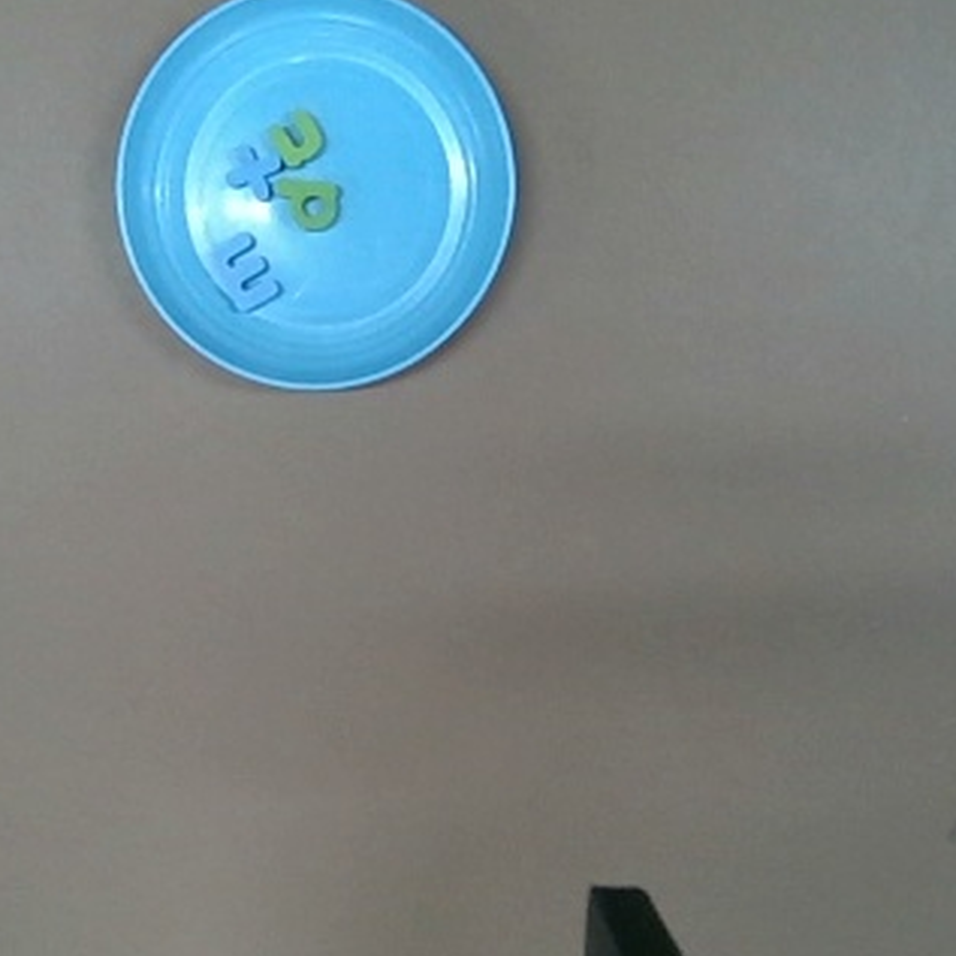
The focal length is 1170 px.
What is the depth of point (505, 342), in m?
0.62
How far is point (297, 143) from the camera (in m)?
0.60
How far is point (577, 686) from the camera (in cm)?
64.5
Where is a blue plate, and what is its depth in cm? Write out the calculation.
Position in the image: (315, 158)
Endpoints: (119, 185), (514, 185)
Size in the image = 514 − 119 = 395 px
Actual size ≈ 19.9 cm
Distance from the camera = focal length × actual size / size in the image = 1170 × 19.9 / 395 = 58.9 cm
